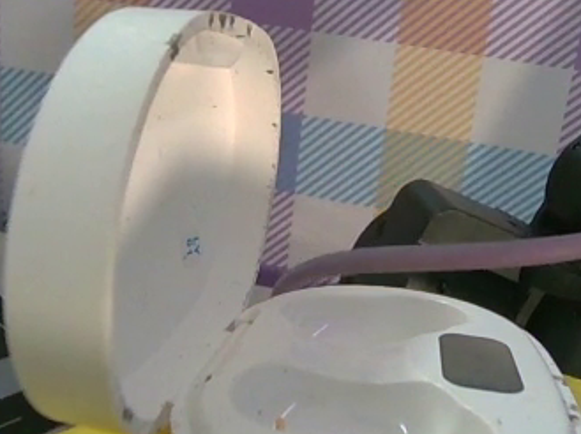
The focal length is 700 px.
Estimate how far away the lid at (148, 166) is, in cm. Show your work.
Real span ≈ 4.6 cm
Endpoints: (99, 426), (178, 10)
Span in pixels = √((178 - 99)² + (426 - 10)²) = 423 px
Depth = focal length · real span / span in pixels = 700 · 4.6 / 423 = 7.6 cm
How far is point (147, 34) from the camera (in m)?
0.075
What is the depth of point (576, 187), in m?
0.301
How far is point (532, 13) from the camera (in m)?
0.672
